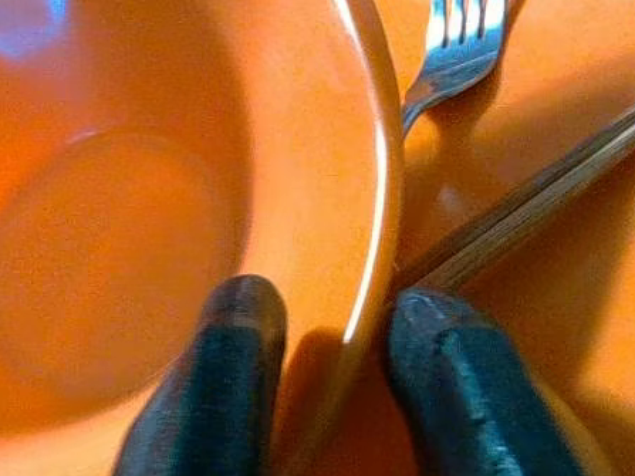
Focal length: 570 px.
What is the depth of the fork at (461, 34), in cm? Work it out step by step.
Actual size ~ 2.1 cm
Edges: (428, 28), (501, 42)
Apparent size = sqrt((501 - 428)**2 + (42 - 28)**2) = 74 px
Depth = focal length * actual size / apparent size = 570 * 2.1 / 74 = 16.2 cm
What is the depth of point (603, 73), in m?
0.125
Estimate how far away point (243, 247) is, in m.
0.150
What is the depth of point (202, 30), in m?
0.152
